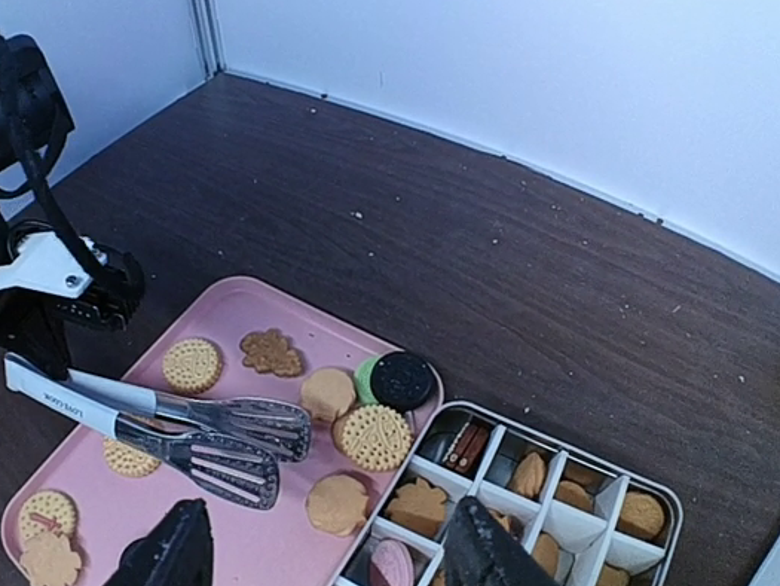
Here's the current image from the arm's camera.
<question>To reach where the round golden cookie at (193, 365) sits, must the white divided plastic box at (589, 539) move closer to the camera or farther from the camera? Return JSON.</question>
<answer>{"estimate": "farther"}</answer>
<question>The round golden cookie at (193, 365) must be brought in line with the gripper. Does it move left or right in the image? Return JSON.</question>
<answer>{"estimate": "right"}</answer>
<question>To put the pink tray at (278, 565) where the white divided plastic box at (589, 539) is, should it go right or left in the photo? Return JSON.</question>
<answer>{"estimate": "right"}</answer>
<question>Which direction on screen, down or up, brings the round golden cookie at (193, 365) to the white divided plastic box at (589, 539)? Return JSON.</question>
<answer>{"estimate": "down"}</answer>
